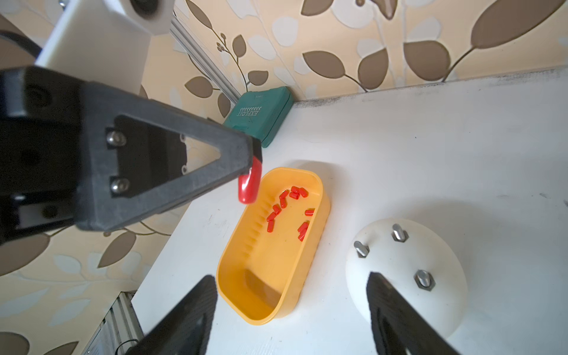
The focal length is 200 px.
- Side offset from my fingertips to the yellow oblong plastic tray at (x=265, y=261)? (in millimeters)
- left 50 millimeters
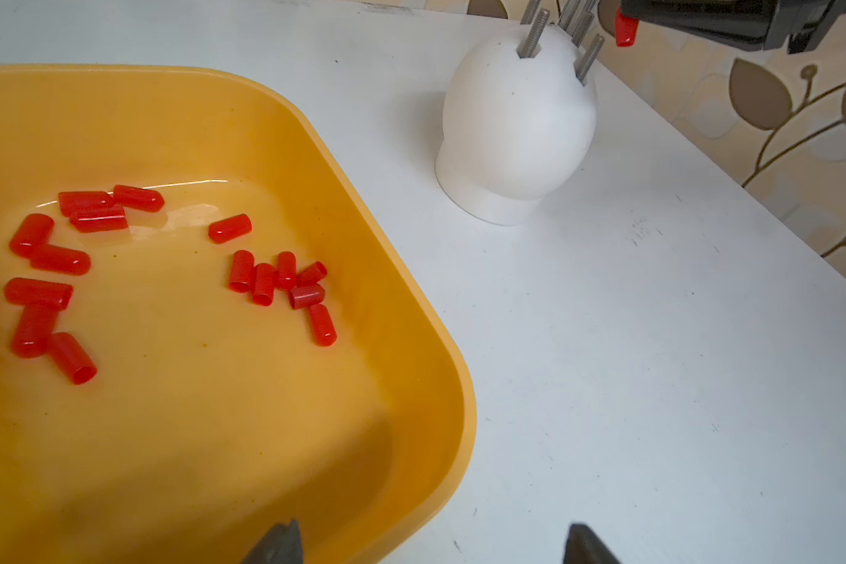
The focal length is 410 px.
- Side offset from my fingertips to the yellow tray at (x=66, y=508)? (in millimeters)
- left 138 millimeters
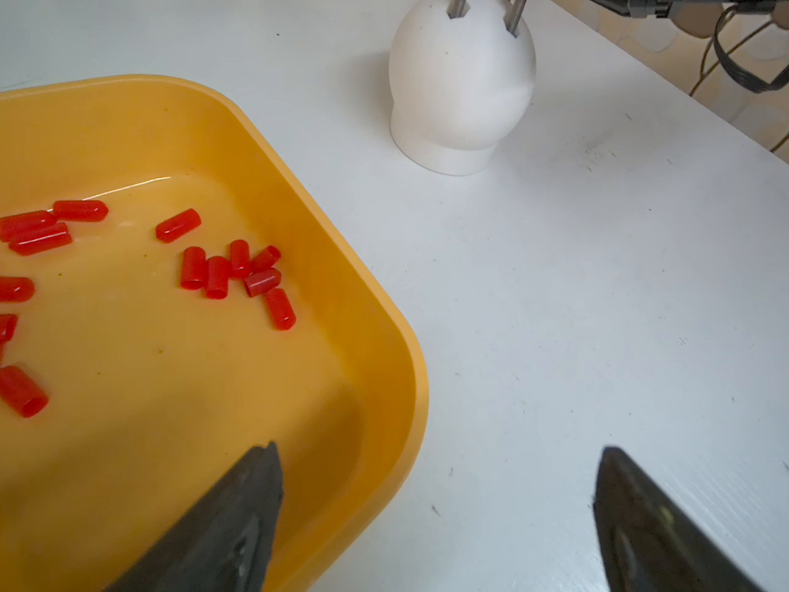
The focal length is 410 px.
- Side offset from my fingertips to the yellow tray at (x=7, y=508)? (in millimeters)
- left 166 millimeters
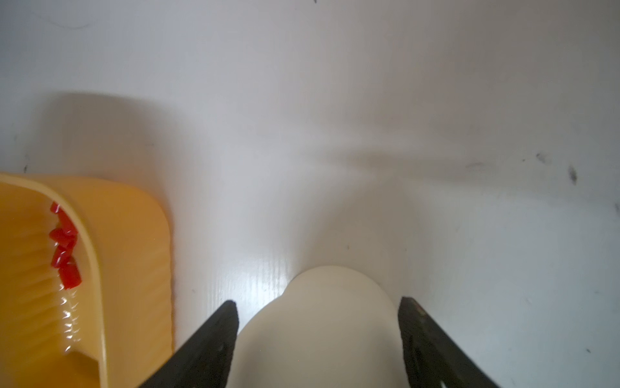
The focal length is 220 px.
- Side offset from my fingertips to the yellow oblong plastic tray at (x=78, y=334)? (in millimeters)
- left 260 millimeters
